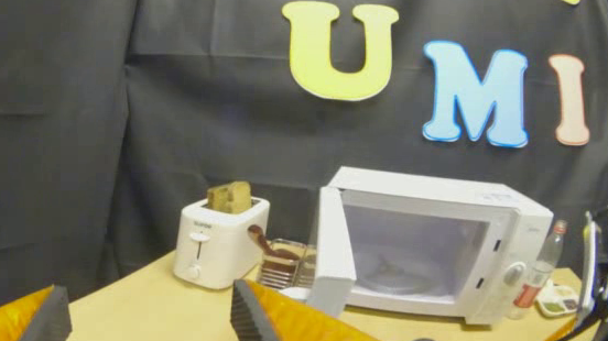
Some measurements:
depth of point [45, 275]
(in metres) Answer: 0.761 m.
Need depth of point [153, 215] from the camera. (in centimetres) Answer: 111.1 cm.
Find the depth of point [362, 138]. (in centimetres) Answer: 105.3 cm.
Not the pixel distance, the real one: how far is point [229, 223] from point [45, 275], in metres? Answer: 0.621 m.
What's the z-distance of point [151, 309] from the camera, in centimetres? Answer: 53.7 cm.
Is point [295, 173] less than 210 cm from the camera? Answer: Yes.
